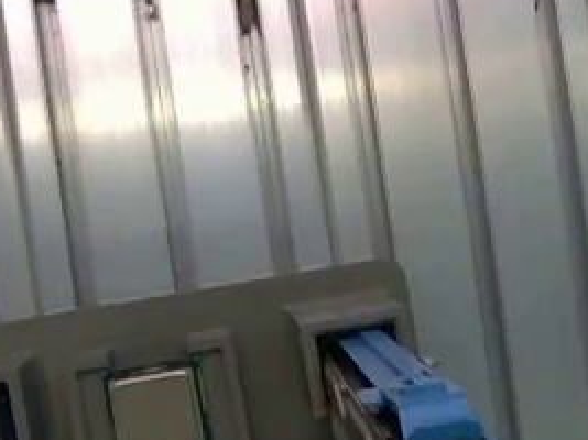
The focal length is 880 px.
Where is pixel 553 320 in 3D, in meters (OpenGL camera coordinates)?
(0.105, -0.040, -0.359)

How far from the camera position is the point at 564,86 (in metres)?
0.361

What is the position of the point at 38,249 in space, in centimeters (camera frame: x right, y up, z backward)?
(-10.1, -1.2, -34.3)

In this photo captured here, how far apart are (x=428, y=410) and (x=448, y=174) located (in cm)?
17.5

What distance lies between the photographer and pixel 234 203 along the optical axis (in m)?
0.348

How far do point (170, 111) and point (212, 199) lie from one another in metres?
0.040

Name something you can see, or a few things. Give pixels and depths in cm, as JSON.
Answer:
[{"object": "disk", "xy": [430, 436], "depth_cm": 19.0}, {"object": "chip", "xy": [155, 414], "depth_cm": 32.5}]

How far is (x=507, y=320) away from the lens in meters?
0.357

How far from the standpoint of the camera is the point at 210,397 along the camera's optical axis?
1.088 ft

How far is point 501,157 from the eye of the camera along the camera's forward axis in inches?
14.05

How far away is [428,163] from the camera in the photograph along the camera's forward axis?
354 millimetres

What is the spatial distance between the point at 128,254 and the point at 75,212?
0.027 metres

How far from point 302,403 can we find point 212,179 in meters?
0.095

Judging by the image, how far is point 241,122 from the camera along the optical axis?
348 mm

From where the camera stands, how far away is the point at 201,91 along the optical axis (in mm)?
347
